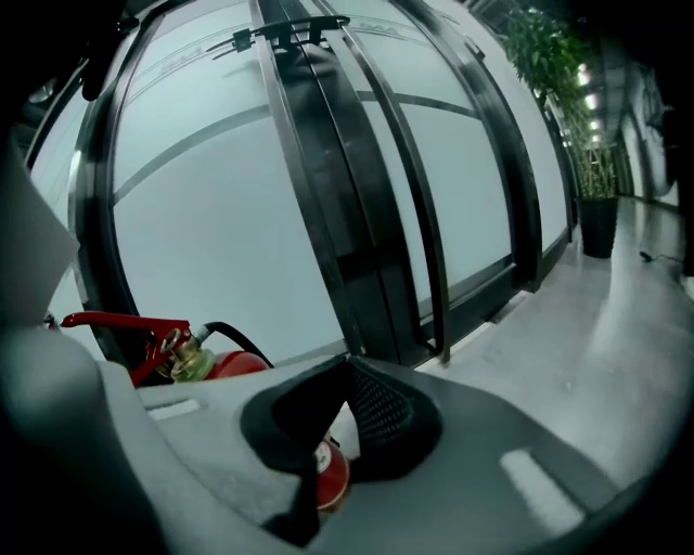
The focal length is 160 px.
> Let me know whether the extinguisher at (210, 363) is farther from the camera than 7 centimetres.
Yep
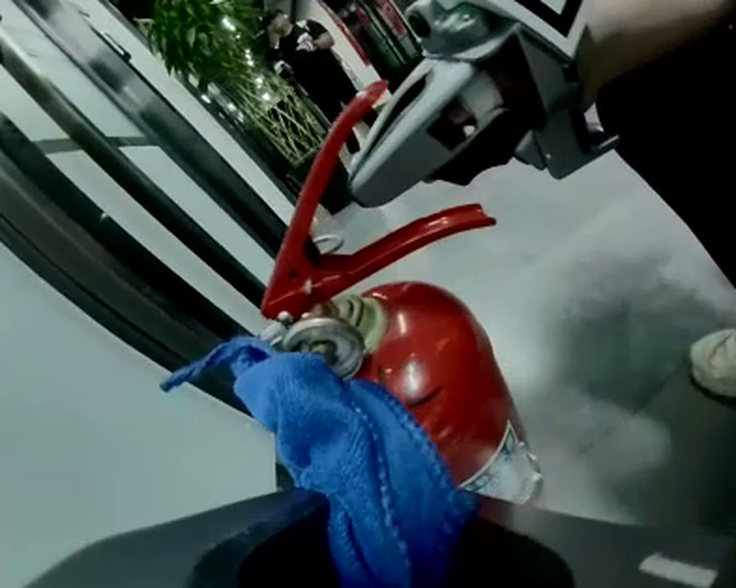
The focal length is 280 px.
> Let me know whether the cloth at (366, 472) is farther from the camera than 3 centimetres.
Yep
